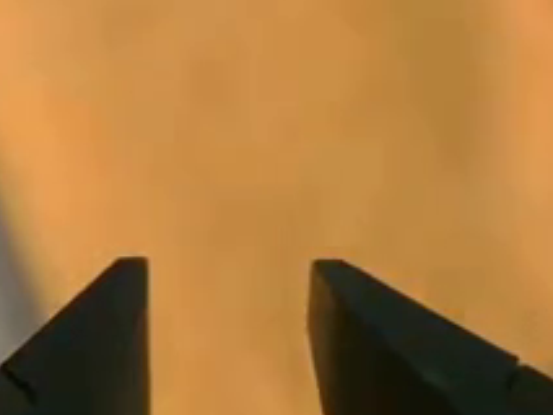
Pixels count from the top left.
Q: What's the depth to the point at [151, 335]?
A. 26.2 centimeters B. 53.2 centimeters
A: A. 26.2 centimeters
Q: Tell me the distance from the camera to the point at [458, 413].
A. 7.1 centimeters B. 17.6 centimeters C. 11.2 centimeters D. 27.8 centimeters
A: A. 7.1 centimeters
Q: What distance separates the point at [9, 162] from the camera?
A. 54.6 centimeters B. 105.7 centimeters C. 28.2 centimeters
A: C. 28.2 centimeters
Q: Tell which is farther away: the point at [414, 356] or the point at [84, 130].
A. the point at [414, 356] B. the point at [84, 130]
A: B. the point at [84, 130]
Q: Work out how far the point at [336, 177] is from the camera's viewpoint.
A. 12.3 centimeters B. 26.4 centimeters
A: B. 26.4 centimeters
